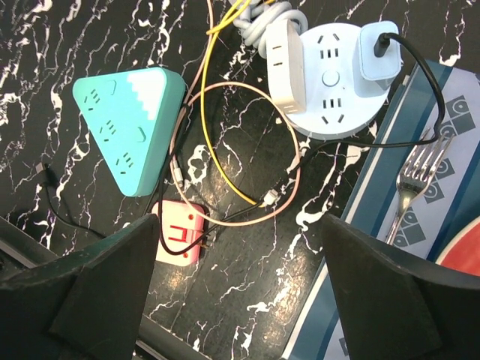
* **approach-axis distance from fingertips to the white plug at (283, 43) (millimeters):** 134
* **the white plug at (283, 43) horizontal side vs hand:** right
